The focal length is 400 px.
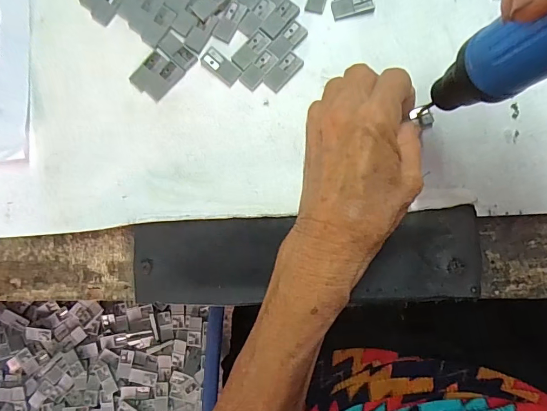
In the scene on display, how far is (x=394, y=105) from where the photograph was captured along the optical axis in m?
0.20

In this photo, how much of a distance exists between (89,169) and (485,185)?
10.23 inches

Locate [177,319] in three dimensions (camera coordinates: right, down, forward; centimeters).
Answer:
(-9.9, 11.7, 40.6)

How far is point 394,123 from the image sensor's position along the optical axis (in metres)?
0.20

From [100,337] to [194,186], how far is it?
0.820ft

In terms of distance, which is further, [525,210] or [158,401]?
[158,401]

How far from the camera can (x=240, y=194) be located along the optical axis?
0.26 m

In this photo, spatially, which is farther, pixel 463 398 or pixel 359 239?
pixel 463 398

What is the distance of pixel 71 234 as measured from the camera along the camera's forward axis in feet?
0.87

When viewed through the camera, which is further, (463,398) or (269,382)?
(463,398)

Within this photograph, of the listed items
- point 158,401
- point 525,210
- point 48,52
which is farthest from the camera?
point 158,401

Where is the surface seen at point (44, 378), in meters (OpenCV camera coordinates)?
(-0.237, 0.179, 0.411)

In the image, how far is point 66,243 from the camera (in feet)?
0.86

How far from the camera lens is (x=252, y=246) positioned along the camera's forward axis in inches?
9.63

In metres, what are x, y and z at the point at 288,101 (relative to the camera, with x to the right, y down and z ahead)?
(0.010, -0.070, 0.269)

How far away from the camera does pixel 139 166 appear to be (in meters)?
0.27

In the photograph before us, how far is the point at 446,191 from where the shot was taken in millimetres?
251

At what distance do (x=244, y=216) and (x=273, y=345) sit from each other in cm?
7.8

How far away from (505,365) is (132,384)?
349 mm

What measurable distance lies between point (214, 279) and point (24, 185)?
0.477 feet

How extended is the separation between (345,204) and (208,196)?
9.7 cm

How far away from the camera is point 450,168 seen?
0.848 ft

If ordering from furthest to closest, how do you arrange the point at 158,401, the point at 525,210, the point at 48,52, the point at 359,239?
1. the point at 158,401
2. the point at 48,52
3. the point at 525,210
4. the point at 359,239
